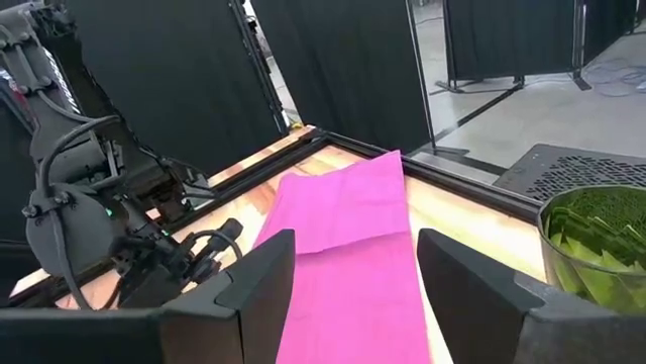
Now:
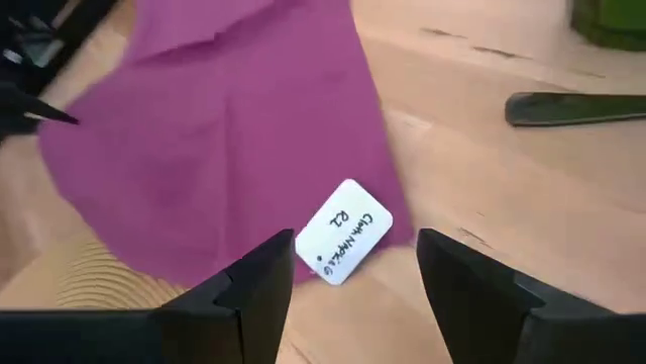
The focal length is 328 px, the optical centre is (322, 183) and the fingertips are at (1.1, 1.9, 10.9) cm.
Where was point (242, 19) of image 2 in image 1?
[340, 245]
